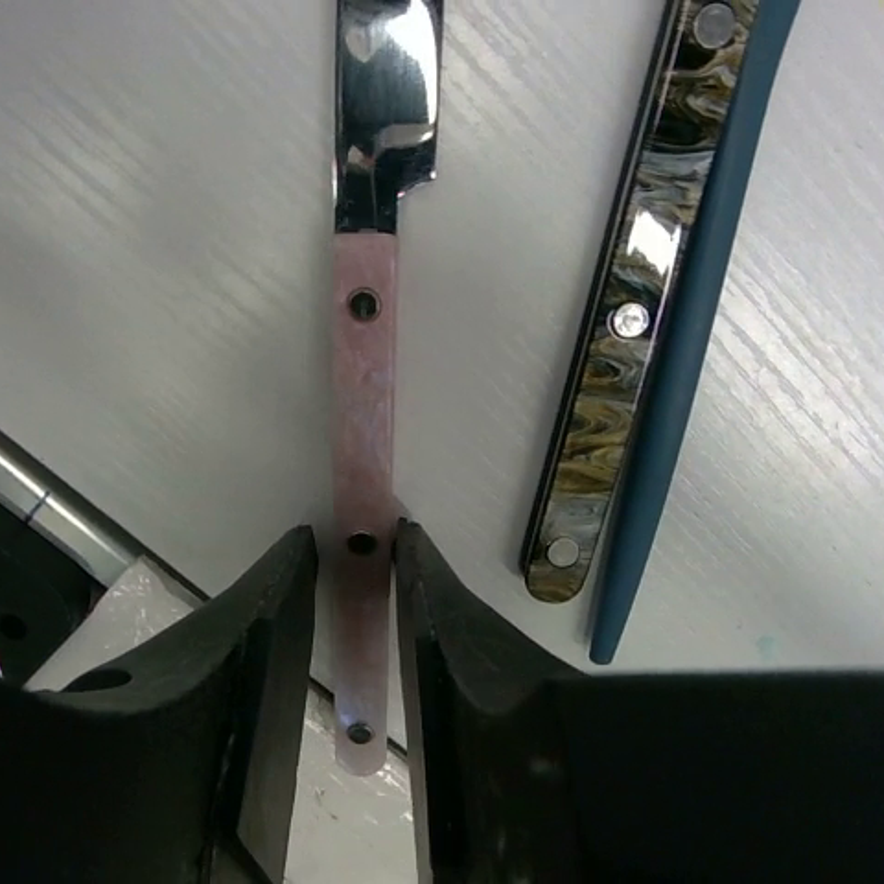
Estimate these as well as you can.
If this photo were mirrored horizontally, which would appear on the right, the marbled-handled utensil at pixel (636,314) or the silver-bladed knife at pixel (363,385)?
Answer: the silver-bladed knife
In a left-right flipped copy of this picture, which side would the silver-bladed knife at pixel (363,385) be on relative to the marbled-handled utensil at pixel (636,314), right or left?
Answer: right
